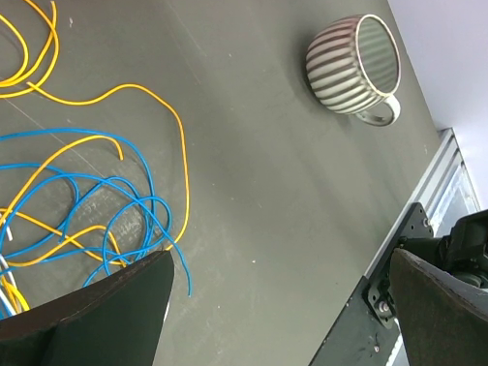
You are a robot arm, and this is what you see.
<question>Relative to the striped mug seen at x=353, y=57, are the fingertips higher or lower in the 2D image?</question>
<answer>In the 2D image, the fingertips appear lower than the striped mug seen at x=353, y=57.</answer>
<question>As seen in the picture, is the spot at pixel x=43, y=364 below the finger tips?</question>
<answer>Yes.</answer>
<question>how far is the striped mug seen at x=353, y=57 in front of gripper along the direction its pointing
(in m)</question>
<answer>0.276 m ahead.</answer>
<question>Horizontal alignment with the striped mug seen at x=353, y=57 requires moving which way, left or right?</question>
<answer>Easy: right.</answer>
